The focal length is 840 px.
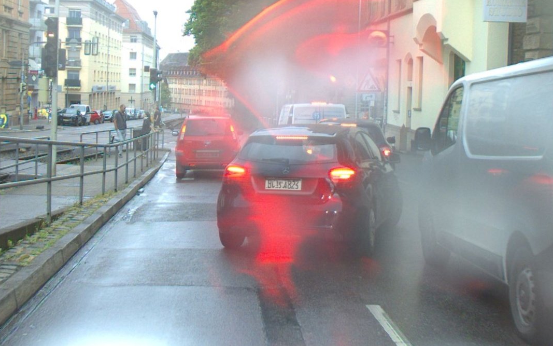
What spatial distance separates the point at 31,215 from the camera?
10.4 metres

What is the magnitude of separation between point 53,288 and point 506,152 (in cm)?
406

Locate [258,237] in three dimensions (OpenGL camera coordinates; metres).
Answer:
(-0.20, -0.67, -9.20)

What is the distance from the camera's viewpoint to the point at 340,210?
893cm

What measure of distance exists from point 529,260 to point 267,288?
238 cm

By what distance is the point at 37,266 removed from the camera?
7.38 meters

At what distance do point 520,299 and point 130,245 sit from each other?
4724mm

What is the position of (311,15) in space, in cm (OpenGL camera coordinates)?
(307, 1315, -7312)

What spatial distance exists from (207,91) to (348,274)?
2.46 m

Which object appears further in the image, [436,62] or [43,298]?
[436,62]

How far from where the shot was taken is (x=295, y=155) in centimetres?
929

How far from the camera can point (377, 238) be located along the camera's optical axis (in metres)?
9.48

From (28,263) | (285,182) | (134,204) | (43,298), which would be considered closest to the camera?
(43,298)

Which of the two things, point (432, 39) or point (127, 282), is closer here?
point (127, 282)

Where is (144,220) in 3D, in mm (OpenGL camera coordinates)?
(-1950, -666, -12331)

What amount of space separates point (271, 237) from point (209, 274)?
1481 mm

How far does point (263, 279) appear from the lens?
8.33 m

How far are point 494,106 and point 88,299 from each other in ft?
12.1

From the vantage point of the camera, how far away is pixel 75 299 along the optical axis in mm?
6970

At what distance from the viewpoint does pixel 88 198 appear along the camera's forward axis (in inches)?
569

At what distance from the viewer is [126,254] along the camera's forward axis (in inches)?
356

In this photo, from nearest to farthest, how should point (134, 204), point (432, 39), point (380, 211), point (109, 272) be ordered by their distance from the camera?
point (109, 272) → point (380, 211) → point (134, 204) → point (432, 39)

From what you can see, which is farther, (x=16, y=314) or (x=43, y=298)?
(x=43, y=298)
